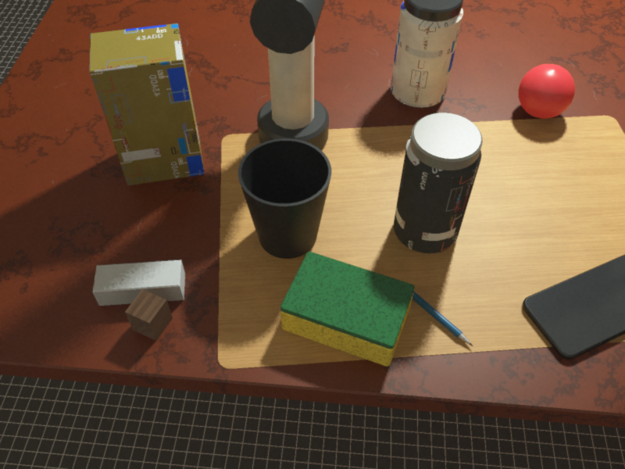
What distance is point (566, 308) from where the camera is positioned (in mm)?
619

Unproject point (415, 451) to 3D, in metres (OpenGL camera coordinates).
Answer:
(0.203, -0.428, -1.236)

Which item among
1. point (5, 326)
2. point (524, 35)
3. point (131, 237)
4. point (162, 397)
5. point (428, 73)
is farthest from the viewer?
point (162, 397)

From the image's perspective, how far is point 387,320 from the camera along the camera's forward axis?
57.3cm

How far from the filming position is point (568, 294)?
63.0 centimetres

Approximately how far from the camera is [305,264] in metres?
0.61

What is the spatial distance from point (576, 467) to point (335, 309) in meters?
0.89

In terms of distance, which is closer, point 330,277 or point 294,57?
point 330,277

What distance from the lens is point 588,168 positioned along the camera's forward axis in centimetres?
75.0

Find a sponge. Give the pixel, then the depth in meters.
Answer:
(347, 307), 0.581 meters

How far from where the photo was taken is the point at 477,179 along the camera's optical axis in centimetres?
73.8

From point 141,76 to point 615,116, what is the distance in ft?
1.94

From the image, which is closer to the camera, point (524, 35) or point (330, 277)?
point (330, 277)

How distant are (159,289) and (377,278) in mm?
213

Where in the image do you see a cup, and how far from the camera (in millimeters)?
[285, 184], 671 millimeters

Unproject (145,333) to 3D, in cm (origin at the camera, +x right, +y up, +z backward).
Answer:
(-16.1, -9.5, -60.4)

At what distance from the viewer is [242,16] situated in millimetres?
946

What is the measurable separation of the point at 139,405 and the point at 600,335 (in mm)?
973

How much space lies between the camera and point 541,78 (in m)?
0.76
